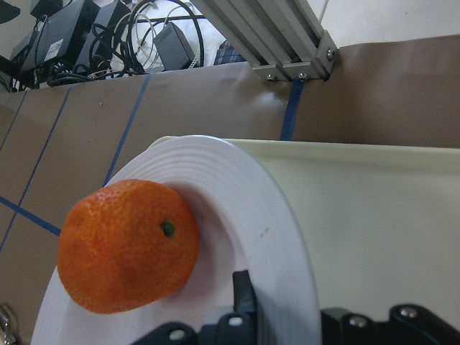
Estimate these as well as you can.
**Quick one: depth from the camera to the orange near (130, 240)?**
16.1 centimeters

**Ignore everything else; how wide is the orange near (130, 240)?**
7.3 centimeters

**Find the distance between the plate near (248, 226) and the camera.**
13.7 centimeters

